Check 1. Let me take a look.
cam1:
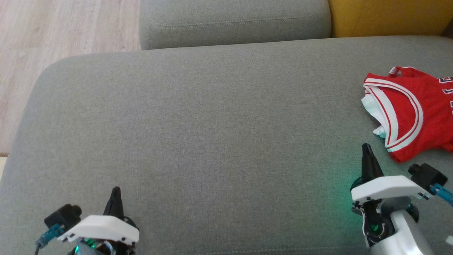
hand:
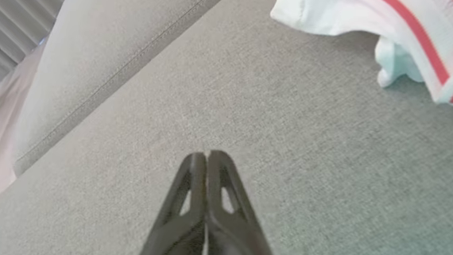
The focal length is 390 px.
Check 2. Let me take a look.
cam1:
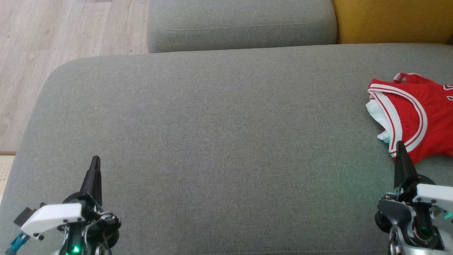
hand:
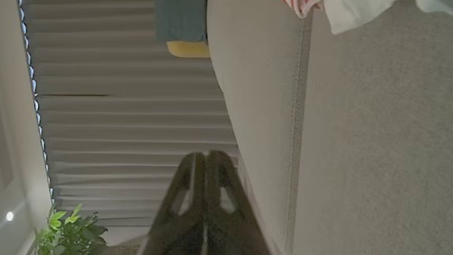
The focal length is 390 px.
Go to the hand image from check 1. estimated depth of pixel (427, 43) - 14.6 centimetres.
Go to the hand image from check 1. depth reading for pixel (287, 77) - 22.6 centimetres.
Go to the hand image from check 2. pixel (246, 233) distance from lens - 7.5 centimetres.
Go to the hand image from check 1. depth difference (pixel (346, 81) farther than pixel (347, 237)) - 4.7 centimetres.
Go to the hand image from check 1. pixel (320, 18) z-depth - 20.6 centimetres.
